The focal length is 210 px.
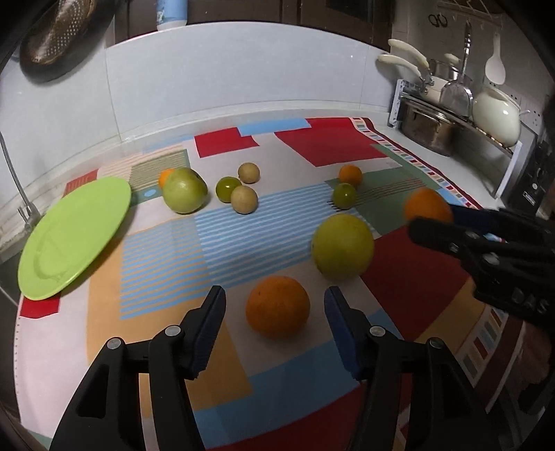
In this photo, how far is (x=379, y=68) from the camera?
16.06 inches

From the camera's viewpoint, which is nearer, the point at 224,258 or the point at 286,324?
the point at 286,324

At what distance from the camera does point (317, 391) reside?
0.347 feet

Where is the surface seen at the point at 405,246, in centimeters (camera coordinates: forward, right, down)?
(19.3, 13.6, 1.1)

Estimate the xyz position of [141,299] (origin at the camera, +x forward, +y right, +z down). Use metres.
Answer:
(0.145, -0.110, 0.052)

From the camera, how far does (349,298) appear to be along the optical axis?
15.4 cm

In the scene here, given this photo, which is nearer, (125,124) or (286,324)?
(286,324)

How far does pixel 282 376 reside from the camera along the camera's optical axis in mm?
114

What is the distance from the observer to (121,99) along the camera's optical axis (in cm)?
25.2

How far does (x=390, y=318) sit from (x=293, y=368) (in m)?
0.084

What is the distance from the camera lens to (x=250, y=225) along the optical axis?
20.9cm

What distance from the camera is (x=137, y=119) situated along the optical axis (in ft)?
0.977

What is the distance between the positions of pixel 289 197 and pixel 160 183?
0.530 ft

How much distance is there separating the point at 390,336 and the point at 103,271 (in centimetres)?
23.4

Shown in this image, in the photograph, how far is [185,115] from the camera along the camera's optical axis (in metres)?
0.341

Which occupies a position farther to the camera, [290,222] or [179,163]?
[179,163]

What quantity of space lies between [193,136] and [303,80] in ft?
0.884
